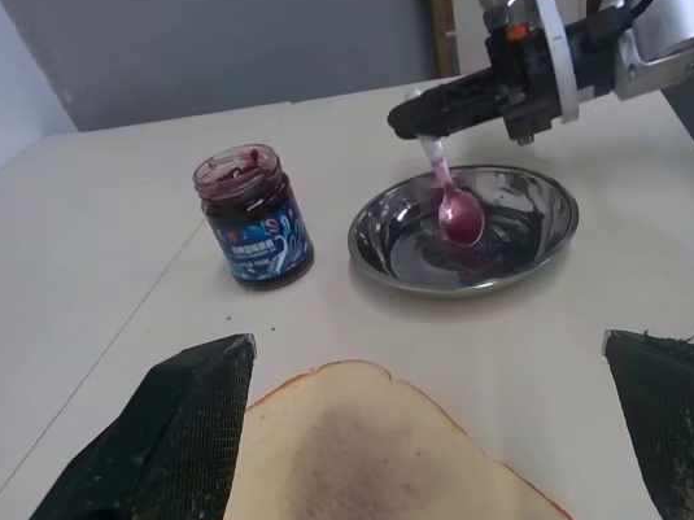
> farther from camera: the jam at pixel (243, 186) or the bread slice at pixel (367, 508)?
I think the jam.
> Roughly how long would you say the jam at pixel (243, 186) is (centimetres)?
That's around 9 centimetres.
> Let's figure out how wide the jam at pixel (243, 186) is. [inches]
2 inches
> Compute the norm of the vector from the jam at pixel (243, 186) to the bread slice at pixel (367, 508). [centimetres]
Roughly 19 centimetres.
